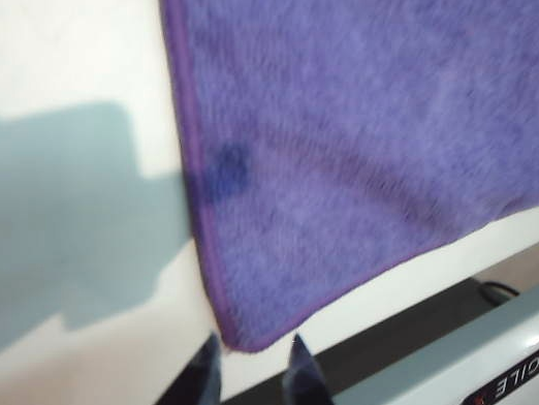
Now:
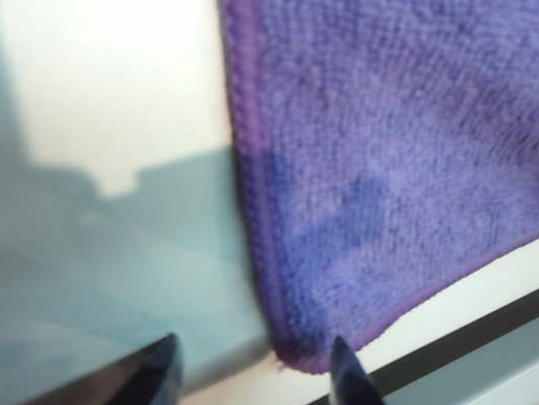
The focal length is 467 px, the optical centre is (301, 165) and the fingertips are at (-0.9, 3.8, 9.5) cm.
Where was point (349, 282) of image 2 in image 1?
[272, 286]
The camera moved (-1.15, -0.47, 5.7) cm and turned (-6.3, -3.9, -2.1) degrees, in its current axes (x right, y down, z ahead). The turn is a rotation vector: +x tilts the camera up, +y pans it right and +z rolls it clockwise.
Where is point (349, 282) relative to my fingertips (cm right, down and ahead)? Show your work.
Same point in image 1: (272, 286)
Lens distortion: small
Without the rotation = (272, 286) rotated by (6.3, 3.9, 2.1) degrees = (301, 232)
Disparity in y = 232 - 282 = -50 px
Pixels from centre = 232 - 165 = 67 px
Depth = (focal length × move down - pixels from centre × move ahead) / disparity = (467 × (-0.47) - 67 × 5.7) / (-50) = (-219.49 - 381.9) / (-50) = -601.39 / (-50) = 12.0 cm
Right of the camera = (x - centre x) × depth / focal length = (349 - 301) × 12.0 / 467 = 1.2 cm
Down from the camera = (y - centre y) × depth / focal length = (282 - 165) × 12.0 / 467 = 3.0 cm
Offset = (right, down, depth) - fingertips = (1.2, 3.0, 12.0) - (-0.9, 3.8, 9.5) = (2.1, -0.8, 2.5) cm
Between the fingers? no
